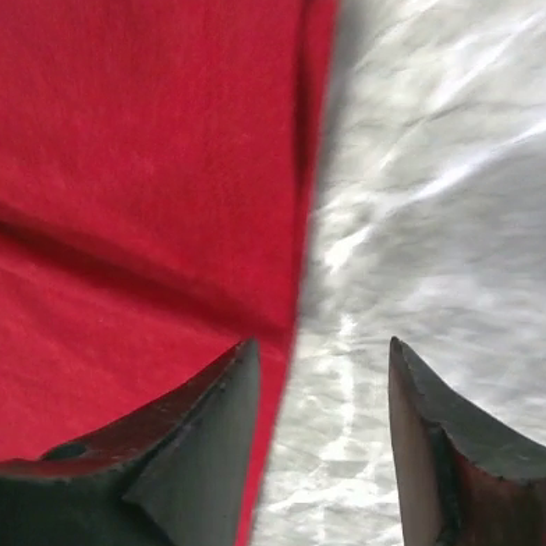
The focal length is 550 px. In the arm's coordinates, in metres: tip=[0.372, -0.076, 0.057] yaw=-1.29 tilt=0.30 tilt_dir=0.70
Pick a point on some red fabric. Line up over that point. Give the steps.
Red fabric: at (102, 124)
Spot straight below the gripper: (343, 266)
Error right in the picture ≈ -0.070 m
Error up in the picture ≈ 0.048 m
Picture right, in the arm's axes = (cos(yaw), sin(yaw)) = (cos(-1.29), sin(-1.29)) = (0.277, -0.961)
Picture up, in the arm's axes = (-sin(yaw), cos(yaw)) = (0.961, 0.277)
Move = error right · picture right + error up · picture up = -0.070 · (0.277, -0.961) + 0.048 · (0.961, 0.277) = (0.027, 0.081) m
Target = tip + move = (0.372, -0.076) + (0.027, 0.081) = (0.399, 0.005) m
Distance to move = √(0.027² + 0.081²) = 0.085 m
Lined up to begin with (within 0.02 m)? 0.085 ≥ 0.02, so no
